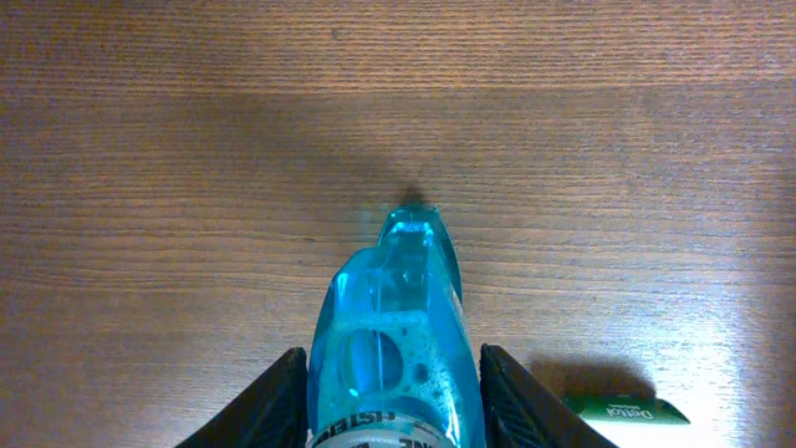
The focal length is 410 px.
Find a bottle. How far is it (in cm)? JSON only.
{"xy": [393, 393], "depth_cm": 7.4}
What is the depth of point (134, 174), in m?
0.222
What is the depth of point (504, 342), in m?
0.218
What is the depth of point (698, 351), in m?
0.210
